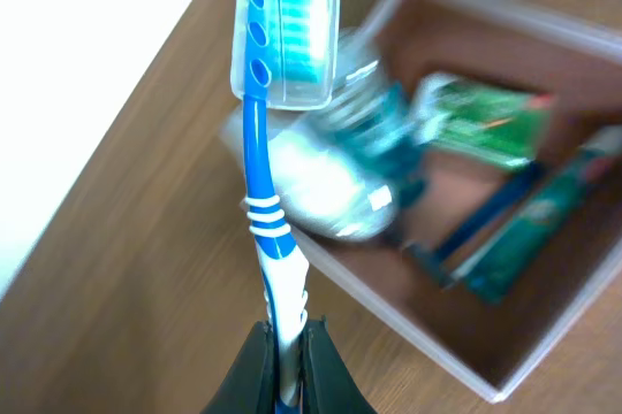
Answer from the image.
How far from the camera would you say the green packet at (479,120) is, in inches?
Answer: 10.7 inches
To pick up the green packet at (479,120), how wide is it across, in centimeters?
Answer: 5.4 centimeters
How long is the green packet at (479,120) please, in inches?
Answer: 3.5 inches
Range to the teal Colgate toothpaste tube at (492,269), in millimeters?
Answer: 269 millimeters
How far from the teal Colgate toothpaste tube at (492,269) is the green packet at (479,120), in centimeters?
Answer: 10.9 centimeters
